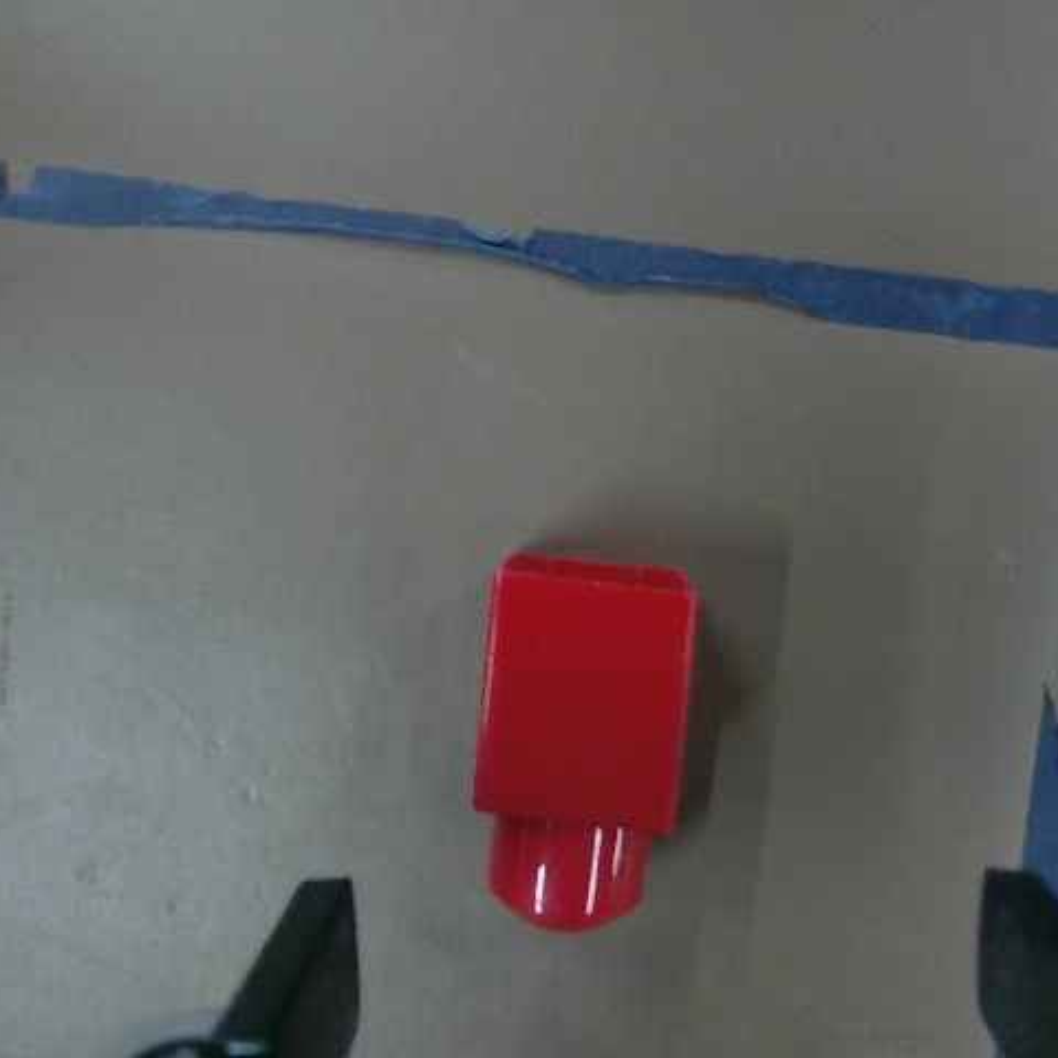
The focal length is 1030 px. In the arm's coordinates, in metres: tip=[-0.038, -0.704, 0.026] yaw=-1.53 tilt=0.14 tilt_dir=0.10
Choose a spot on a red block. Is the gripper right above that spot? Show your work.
Red block: pixel (578, 759)
Where the gripper would land: (658, 881)
Offset right in the image ~ -0.012 m
Offset up in the image ~ 0.023 m
Image right, in the arm's axes = (cos(yaw), sin(yaw)) = (cos(-1.53), sin(-1.53)) = (0.041, -0.999)
Image up, in the arm's axes = (-sin(yaw), cos(yaw)) = (0.999, 0.041)
Move = offset right * image right + offset up * image up = -0.012 * (0.041, -0.999) + 0.023 * (0.999, 0.041) = (0.022, 0.013) m
New position = tip + move = (-0.038, -0.704) + (0.022, 0.013) = (-0.016, -0.691) m
Distance to move = sqrt(0.022**2 + 0.013**2) = 0.026 m
Lined up (within 0.02 m)? 0.026 >= 0.02, so no
